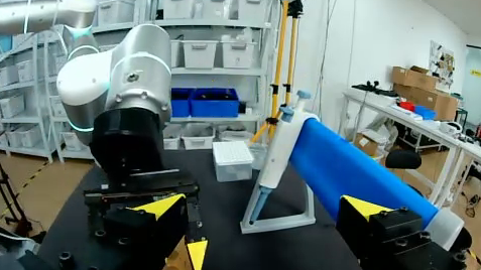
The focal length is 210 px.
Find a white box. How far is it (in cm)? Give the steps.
Pixel: (232, 155)
Edges: (214, 162), (253, 160)
Size in pixels = sqrt((253 - 214)**2 + (162 - 160)**2) = 39 px
True size ~ 10.8 cm
Distance = focal length * true size / size in pixels = 210 * 10.8 / 39 = 58.2 cm
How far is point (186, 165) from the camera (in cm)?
62.9
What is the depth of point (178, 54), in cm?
163.6
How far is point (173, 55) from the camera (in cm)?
157.2
